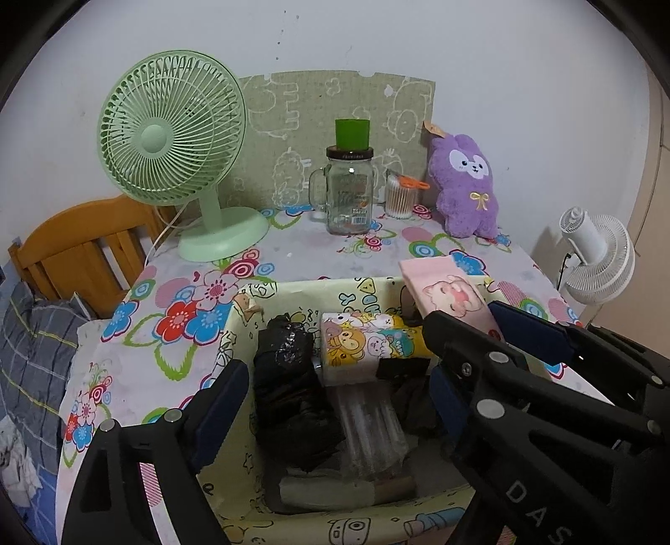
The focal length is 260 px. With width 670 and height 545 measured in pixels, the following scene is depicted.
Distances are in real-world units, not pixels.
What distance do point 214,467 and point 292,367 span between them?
3.22 inches

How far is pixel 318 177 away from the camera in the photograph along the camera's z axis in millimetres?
470

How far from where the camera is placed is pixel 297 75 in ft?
1.103

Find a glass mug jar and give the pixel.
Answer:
[348, 193]

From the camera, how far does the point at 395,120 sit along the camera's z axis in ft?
1.340

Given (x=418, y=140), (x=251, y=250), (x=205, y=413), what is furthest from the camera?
(x=418, y=140)

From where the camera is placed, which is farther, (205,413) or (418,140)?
(418,140)

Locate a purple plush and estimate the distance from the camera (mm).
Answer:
[465, 185], 385 mm

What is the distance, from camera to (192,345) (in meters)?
0.248

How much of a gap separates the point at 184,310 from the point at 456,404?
321 millimetres

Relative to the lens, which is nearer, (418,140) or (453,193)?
(453,193)

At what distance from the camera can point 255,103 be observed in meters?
0.363

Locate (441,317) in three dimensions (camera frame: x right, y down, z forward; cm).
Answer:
(4.3, 1.0, 10.1)

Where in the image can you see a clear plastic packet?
(373, 437)

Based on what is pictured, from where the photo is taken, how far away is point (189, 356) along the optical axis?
9.29 inches

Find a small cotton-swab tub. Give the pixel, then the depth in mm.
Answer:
(400, 198), 438 mm

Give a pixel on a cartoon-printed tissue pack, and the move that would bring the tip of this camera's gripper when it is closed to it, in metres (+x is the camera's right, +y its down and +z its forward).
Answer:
(369, 349), offset (0.019, -0.001, 0.021)

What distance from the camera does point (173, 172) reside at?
0.239 meters

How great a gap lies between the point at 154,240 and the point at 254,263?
1.061 ft

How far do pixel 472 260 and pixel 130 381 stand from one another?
49.6 cm

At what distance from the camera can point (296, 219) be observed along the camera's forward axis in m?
0.463

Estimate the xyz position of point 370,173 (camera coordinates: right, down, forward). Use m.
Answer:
(0.050, -0.183, 0.363)

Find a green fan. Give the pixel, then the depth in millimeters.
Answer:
(176, 139), 209 millimeters
